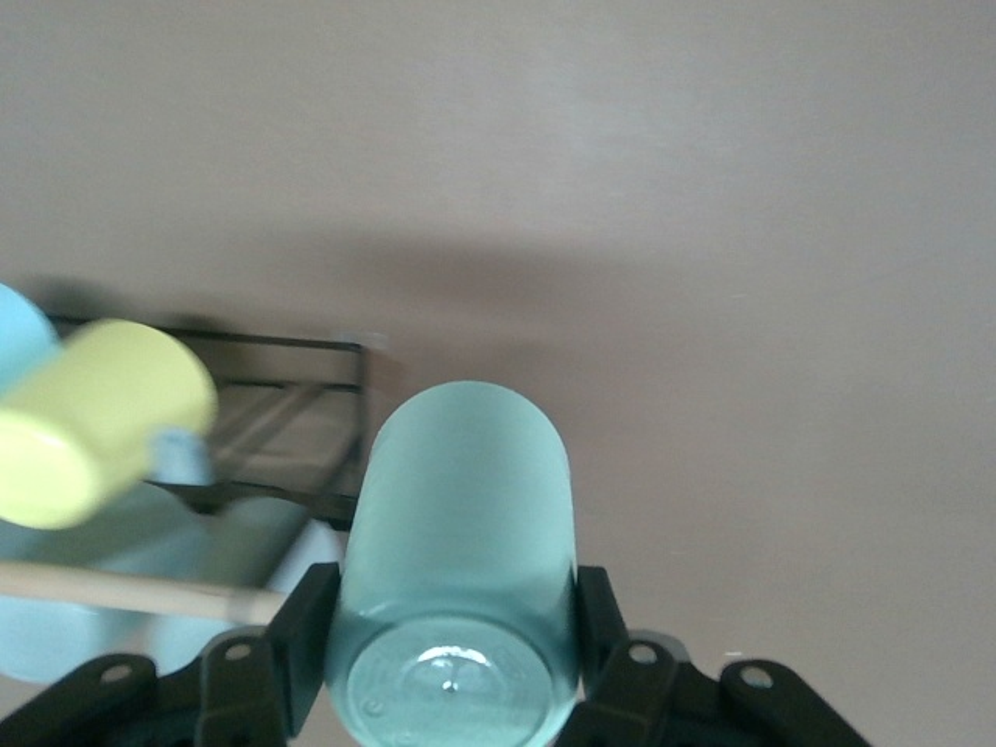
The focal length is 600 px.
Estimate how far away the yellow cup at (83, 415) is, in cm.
26.1
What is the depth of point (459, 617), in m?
0.118
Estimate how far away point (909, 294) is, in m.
0.363
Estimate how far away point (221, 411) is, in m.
0.396
